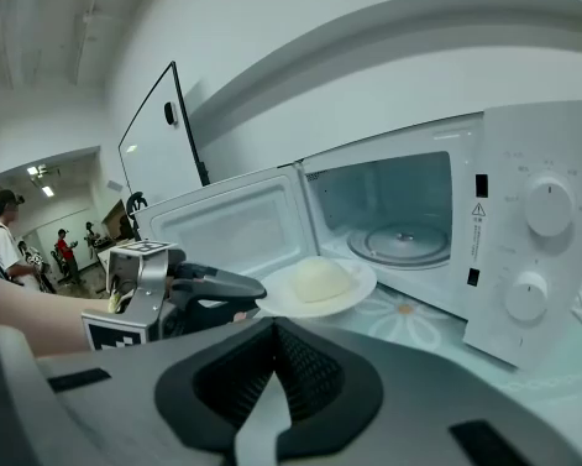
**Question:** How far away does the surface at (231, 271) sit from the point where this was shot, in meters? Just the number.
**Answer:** 0.397

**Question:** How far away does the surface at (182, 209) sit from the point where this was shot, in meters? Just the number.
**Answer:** 0.318

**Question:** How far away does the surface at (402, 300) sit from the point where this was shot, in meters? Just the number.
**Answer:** 0.287

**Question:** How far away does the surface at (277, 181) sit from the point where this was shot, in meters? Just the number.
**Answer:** 0.379

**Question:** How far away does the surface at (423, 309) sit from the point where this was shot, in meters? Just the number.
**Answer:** 0.255

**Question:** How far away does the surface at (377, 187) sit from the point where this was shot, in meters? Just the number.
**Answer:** 0.518

